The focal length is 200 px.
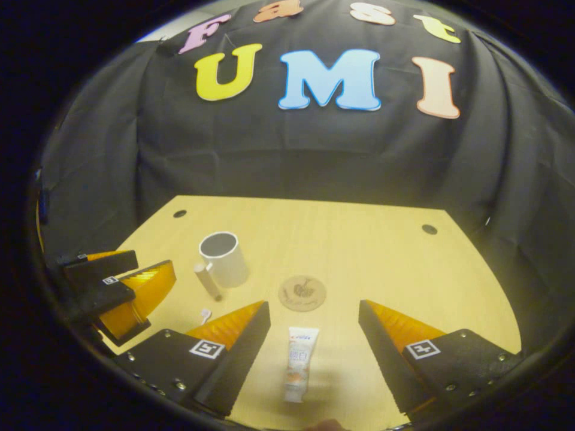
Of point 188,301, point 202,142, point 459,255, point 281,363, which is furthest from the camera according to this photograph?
point 202,142

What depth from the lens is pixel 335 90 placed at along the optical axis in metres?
0.467

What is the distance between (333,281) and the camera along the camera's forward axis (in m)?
0.362

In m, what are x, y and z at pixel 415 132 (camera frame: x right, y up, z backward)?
(0.382, 0.300, -0.447)

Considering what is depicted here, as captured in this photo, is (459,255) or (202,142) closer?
(459,255)

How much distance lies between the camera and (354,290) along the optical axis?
13.22 inches

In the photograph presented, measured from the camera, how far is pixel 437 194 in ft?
1.654

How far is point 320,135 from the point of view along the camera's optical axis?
548mm

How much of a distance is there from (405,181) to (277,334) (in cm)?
59.5

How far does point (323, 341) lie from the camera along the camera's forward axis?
243 millimetres

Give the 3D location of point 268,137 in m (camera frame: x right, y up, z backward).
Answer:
(-0.070, 0.291, -0.592)

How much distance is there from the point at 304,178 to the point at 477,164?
2.079 ft

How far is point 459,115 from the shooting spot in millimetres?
353

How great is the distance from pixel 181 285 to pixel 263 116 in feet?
1.951

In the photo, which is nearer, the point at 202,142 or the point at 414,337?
the point at 414,337

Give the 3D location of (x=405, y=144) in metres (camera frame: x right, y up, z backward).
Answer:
(0.351, 0.255, -0.477)

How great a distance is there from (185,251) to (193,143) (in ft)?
1.576

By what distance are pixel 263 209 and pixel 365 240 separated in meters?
0.344

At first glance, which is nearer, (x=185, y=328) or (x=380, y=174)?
(x=185, y=328)

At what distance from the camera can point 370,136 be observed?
0.505 metres

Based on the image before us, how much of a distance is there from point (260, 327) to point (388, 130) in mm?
620

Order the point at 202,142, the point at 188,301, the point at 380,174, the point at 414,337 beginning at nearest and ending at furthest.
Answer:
the point at 414,337
the point at 188,301
the point at 380,174
the point at 202,142

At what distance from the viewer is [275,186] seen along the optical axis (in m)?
0.664
